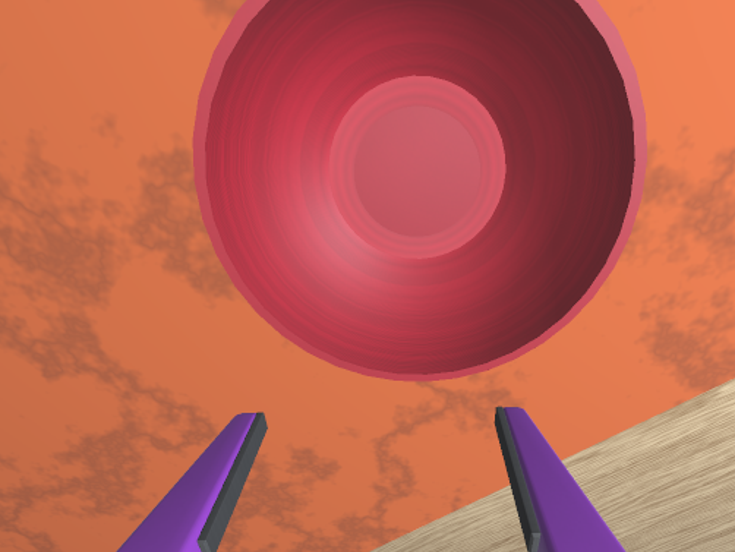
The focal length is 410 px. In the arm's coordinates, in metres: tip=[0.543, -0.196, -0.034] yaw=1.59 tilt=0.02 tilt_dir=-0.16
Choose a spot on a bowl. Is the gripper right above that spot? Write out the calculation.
Bowl: pixel (419, 148)
Spot straight below the gripper: (384, 372)
Error right in the image ≈ 0.013 m
Error up in the image ≈ 0.064 m
Image right, in the arm's axes = (cos(yaw), sin(yaw)) = (cos(1.59), sin(1.59)) = (-0.019, 1.000)
Image up, in the arm's axes = (-sin(yaw), cos(yaw)) = (-1.000, -0.019)
Move = error right · image right + error up · image up = 0.013 · (-0.019, 1.000) + 0.064 · (-1.000, -0.019) = (-0.064, 0.012) m
New position = tip + move = (0.543, -0.196) + (-0.064, 0.012) = (0.479, -0.184) m
Distance to move = √((-0.064)² + 0.012²) = 0.065 m
Lined up (within 0.02 m)? 0.065 ≥ 0.02, so no
